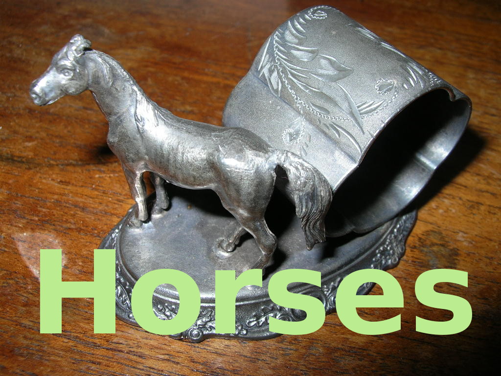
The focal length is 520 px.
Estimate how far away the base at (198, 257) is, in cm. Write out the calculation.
Edges: (101, 246), (399, 261)
Physical size ≈ 8.3 cm
Size in pixels = √((399 - 101)² + (261 - 246)²) = 298 px
Depth = focal length · physical size / size in pixels = 520 · 8.3 / 298 = 14.5 cm
